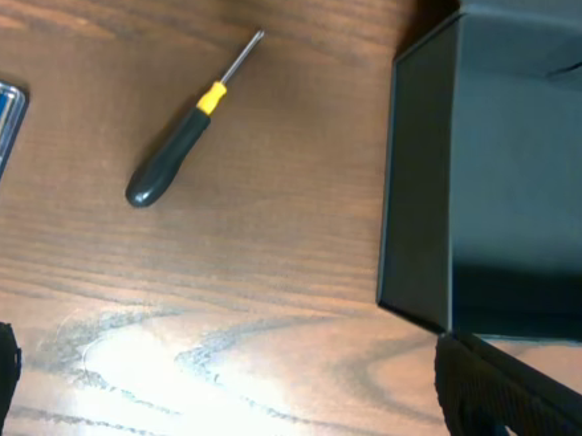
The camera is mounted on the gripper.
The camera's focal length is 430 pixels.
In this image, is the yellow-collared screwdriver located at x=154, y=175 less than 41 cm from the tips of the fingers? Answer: Yes.
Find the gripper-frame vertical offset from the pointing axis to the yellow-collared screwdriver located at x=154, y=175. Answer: Down: 3.7 cm.
